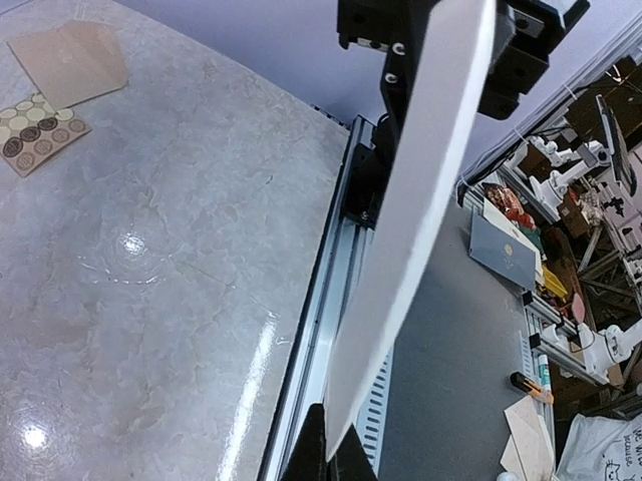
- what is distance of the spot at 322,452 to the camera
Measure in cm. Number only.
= 7.2
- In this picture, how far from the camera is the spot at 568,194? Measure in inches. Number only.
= 101.3
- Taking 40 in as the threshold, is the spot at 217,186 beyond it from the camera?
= Nope.
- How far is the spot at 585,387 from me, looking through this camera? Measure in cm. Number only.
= 196.8
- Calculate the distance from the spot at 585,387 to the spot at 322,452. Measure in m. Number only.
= 2.911
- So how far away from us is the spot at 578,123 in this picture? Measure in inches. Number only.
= 23.7
